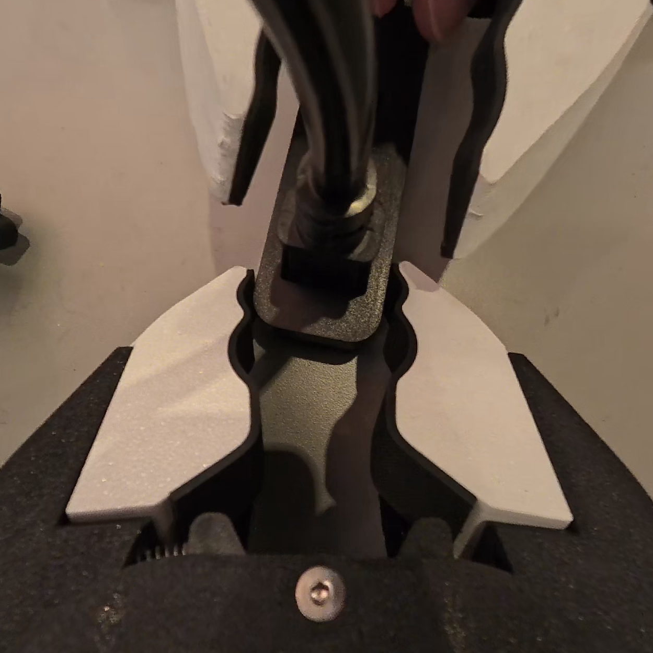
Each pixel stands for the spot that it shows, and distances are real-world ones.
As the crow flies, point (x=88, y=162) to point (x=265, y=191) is 3 in.
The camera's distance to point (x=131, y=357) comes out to 4 in.
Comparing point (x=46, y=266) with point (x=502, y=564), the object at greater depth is point (x=46, y=266).
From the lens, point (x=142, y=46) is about 6 in away.
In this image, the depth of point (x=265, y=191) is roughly 6 in.
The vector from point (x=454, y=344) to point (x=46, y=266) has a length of 5 in.
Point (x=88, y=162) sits 6 in from the camera.
